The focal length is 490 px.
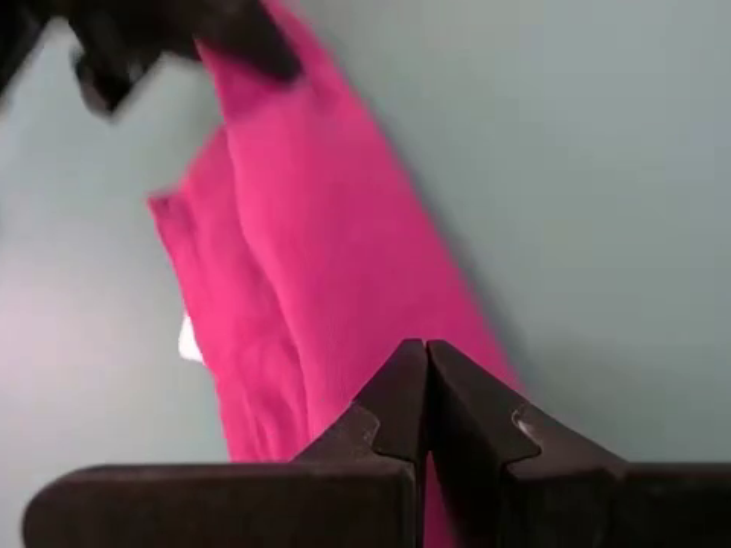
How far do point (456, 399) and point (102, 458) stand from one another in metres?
0.259

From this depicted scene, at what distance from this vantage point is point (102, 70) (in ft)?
0.785

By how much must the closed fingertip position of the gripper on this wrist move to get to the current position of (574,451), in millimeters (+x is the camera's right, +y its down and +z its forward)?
(13, 2, -50)

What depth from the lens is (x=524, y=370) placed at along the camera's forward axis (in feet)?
0.479

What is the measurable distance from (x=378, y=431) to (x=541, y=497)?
0.024 m

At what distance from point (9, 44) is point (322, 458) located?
214 mm

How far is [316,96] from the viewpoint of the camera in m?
0.207

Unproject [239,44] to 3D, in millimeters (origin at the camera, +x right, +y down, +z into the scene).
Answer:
(-52, -95, 206)

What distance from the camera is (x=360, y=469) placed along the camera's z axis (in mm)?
36

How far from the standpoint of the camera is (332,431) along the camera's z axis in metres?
0.066

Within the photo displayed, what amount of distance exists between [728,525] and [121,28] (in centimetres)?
25.9

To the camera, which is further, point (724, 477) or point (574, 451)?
point (574, 451)

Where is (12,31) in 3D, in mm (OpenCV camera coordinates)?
(-132, -91, 186)

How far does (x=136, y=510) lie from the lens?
0.120 ft

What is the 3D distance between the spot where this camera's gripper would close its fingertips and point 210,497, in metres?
0.077

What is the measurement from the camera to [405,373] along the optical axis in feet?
0.283

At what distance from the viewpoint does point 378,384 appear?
0.082m

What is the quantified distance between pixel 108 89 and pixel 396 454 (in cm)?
25.7

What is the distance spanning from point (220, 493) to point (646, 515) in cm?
3.1

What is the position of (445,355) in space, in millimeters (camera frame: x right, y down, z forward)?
(16, 16, 95)

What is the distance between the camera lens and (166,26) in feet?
0.702

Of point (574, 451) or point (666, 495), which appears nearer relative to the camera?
point (666, 495)
